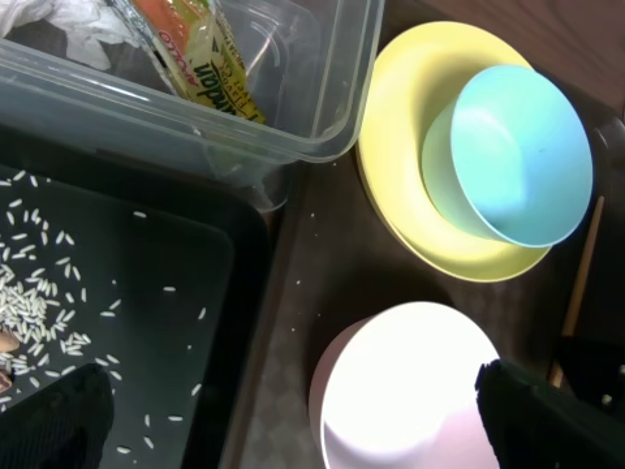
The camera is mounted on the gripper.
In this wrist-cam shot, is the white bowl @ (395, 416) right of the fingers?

yes

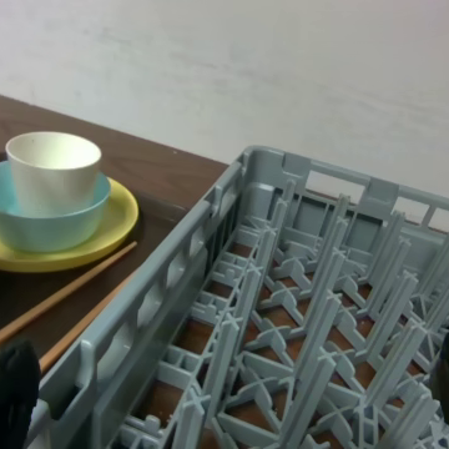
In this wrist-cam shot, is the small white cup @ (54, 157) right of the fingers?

no

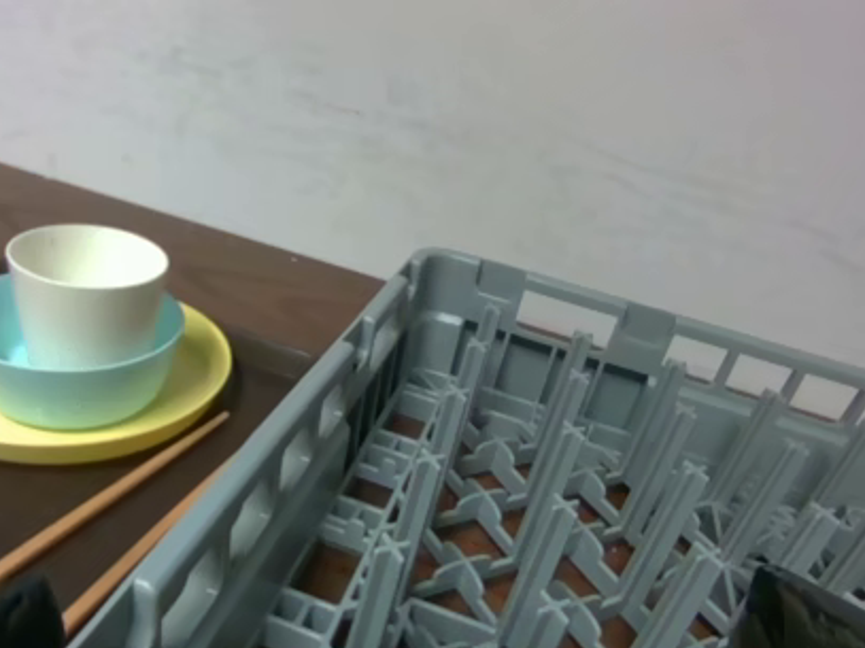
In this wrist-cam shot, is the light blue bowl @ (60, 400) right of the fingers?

no

